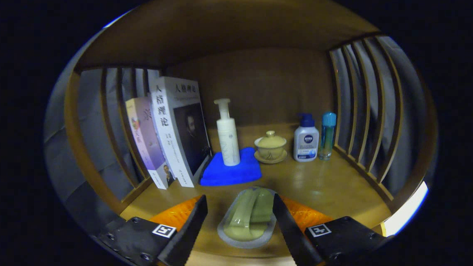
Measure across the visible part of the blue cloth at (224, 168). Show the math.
Real span ≈ 13.3 cm
Endpoints: (203, 172), (258, 162)
Span in pixels = √((258 - 203)² + (172 - 162)²) = 56 px
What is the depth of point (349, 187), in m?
0.200
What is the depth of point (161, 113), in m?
0.218
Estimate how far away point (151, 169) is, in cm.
25.0
